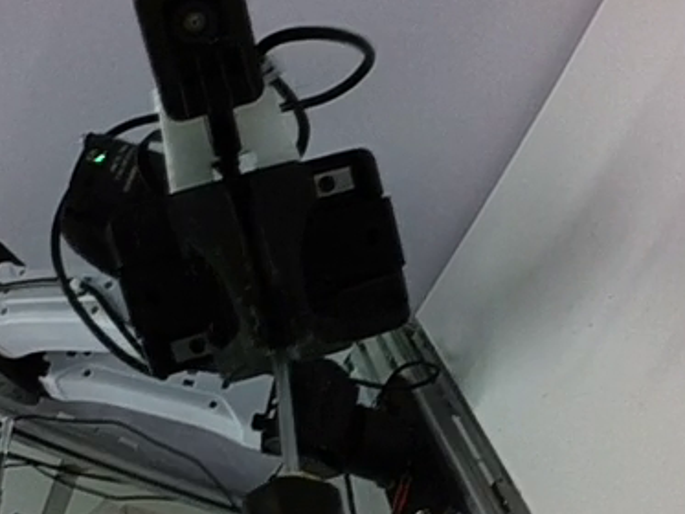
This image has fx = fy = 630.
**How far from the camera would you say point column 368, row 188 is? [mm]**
That's 228 millimeters.

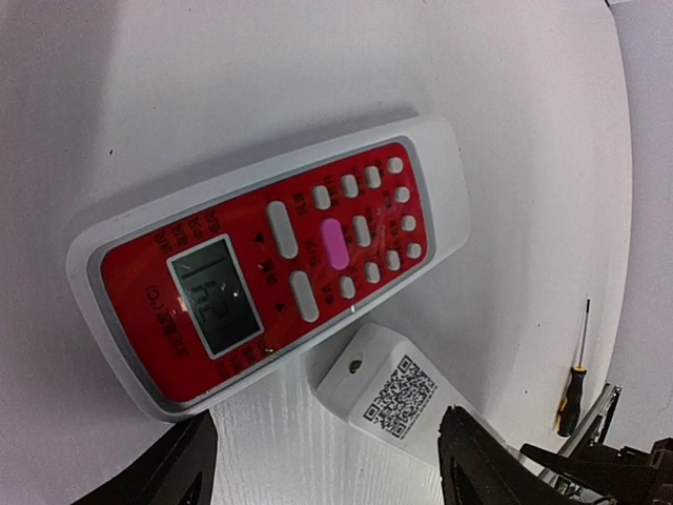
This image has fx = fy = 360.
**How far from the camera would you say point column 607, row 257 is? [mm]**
That's 350 millimeters.

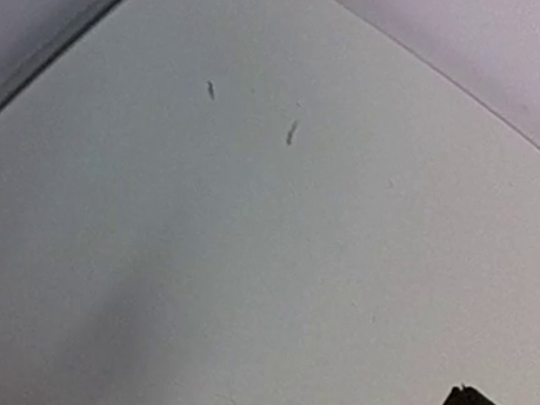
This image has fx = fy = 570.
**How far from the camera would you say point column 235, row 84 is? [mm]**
That's 397 millimeters.

